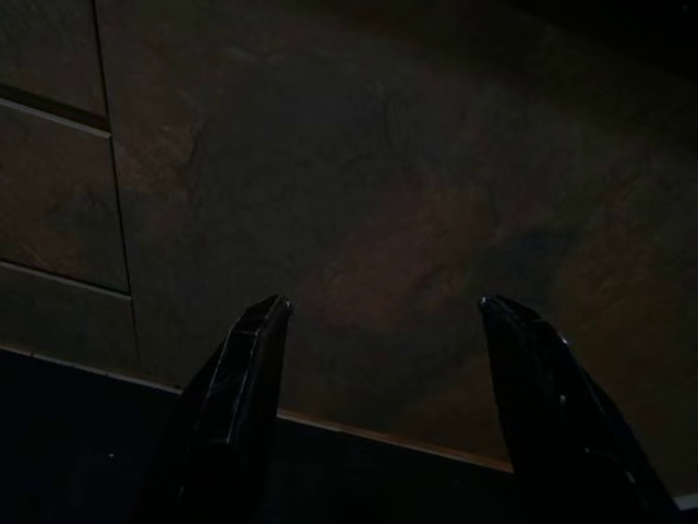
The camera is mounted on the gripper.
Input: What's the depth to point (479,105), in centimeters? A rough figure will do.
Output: around 30 cm
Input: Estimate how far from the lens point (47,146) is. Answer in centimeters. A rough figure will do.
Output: around 38 cm
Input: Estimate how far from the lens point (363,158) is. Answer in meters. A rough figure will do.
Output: around 0.35 m
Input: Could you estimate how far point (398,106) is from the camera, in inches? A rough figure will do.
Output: around 12 in
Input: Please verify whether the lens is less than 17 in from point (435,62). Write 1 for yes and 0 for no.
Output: 1
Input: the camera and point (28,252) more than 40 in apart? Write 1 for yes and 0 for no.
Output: 0
